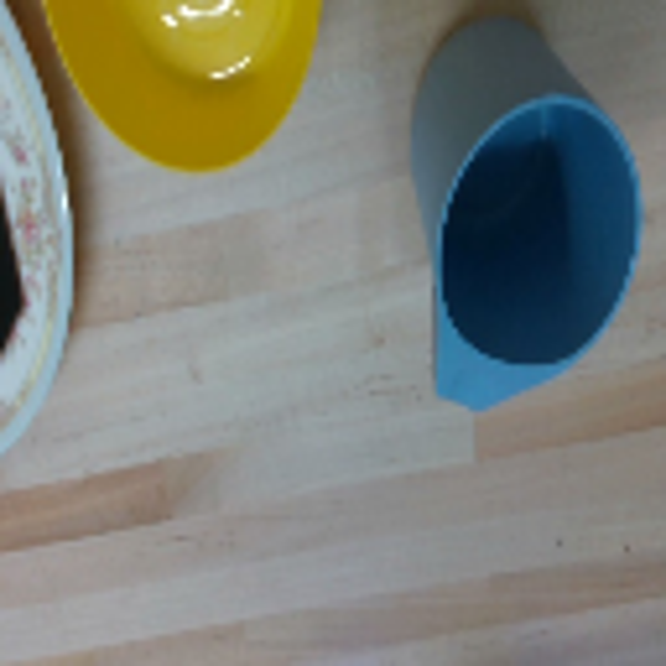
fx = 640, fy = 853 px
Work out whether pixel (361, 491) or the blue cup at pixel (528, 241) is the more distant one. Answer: pixel (361, 491)
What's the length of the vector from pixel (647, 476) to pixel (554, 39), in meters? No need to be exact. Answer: 0.21 m
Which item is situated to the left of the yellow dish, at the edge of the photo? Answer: A white dish with a floral rim
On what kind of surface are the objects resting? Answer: The objects are resting on a light-coloured wooden surface.
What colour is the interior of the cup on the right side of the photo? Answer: Blue
